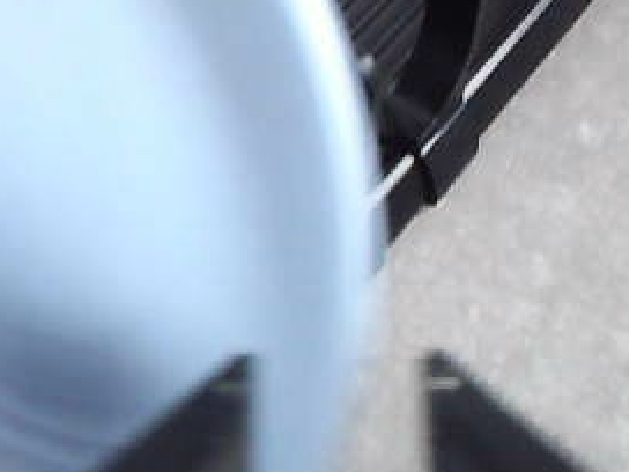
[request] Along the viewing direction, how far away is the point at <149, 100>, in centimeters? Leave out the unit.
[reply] 16
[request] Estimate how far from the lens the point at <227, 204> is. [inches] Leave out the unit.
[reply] 6
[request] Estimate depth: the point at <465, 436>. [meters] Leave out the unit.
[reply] 0.11
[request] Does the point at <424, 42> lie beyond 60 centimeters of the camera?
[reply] No
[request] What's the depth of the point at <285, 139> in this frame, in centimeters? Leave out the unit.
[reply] 13
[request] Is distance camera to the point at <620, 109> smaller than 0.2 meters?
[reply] No
